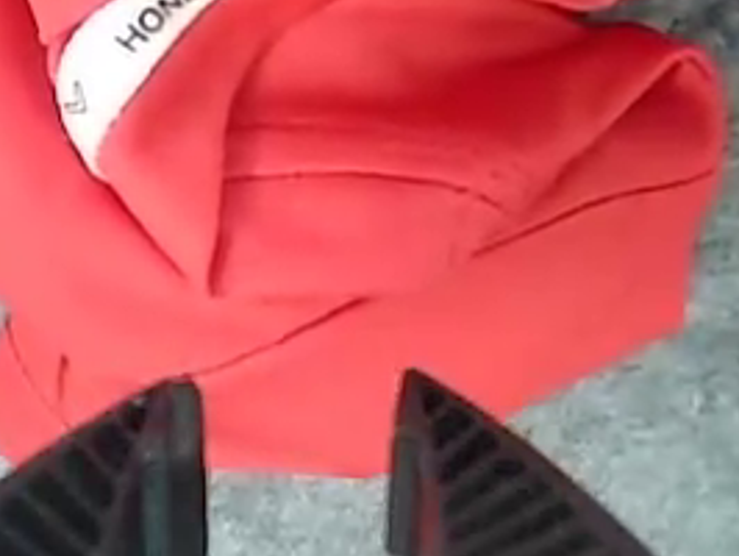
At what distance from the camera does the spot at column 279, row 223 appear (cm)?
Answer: 15.1
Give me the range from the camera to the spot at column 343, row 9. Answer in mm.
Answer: 154
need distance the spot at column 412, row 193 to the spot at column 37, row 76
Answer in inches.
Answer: 1.8
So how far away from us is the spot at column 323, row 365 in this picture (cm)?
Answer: 16.6
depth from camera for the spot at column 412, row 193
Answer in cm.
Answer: 15.3
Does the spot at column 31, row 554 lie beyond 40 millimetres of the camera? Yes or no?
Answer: yes
